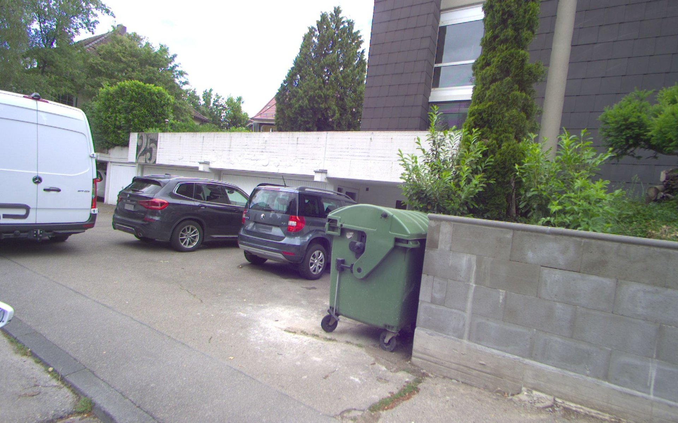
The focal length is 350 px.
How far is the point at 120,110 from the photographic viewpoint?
54.1ft

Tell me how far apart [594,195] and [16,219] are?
26.2 feet

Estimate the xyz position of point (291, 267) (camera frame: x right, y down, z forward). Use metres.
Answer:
(-1.07, 0.98, 7.58)

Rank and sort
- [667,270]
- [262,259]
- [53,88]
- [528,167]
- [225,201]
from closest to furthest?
[667,270]
[528,167]
[262,259]
[225,201]
[53,88]

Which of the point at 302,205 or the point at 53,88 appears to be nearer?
the point at 302,205

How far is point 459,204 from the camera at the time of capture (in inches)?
179

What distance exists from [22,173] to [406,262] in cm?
632

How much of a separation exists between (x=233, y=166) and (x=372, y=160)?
18.2ft

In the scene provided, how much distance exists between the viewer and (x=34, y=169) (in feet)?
19.0

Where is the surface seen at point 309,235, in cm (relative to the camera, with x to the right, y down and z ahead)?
(-56, 25, 635)

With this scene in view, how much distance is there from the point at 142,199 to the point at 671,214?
8829 millimetres

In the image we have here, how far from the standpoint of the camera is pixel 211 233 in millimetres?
8320

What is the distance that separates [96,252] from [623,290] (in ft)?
26.4

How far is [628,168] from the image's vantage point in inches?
281

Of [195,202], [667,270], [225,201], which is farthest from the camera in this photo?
[225,201]

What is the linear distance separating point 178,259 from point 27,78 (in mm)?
18638

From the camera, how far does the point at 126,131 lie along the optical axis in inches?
645

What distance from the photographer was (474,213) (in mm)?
5314

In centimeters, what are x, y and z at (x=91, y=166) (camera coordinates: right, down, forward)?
(-469, -99, 656)

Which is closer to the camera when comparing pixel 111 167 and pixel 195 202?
pixel 195 202

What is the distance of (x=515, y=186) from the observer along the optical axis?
519cm

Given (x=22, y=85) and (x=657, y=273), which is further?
(x=22, y=85)

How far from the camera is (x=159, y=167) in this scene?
15.9 meters
